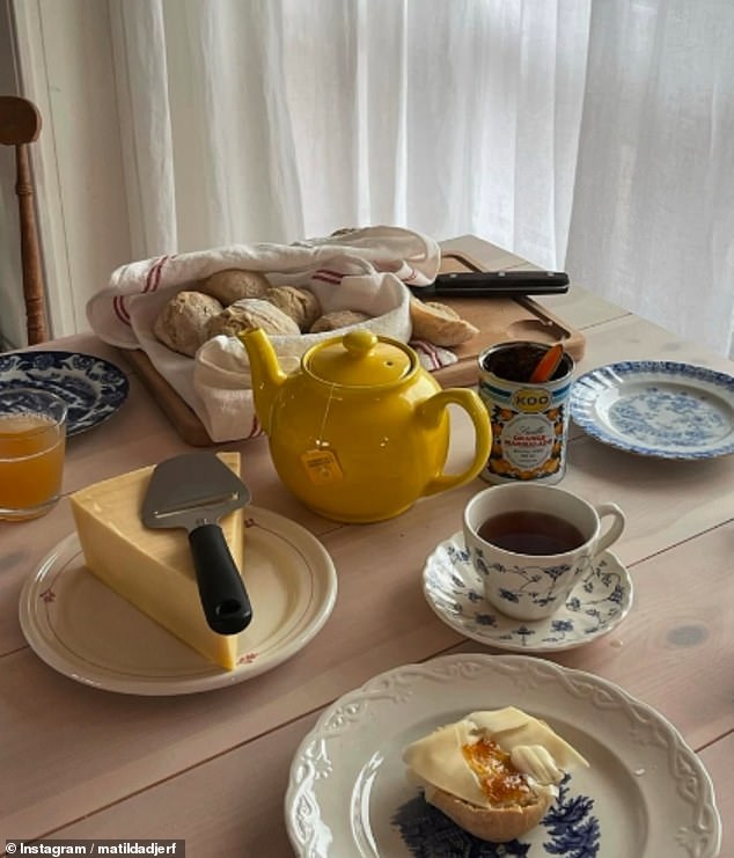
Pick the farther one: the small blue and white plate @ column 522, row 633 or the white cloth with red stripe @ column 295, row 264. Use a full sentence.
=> Between the small blue and white plate @ column 522, row 633 and the white cloth with red stripe @ column 295, row 264, the greater distance from the camera belongs to the white cloth with red stripe.
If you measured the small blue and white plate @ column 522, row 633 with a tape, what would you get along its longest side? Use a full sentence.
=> The estimate for the length of the small blue and white plate @ column 522, row 633 is 0.14m.
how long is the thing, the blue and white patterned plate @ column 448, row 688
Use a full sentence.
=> The maximum extent of the blue and white patterned plate @ column 448, row 688 is roughly 0.26m.
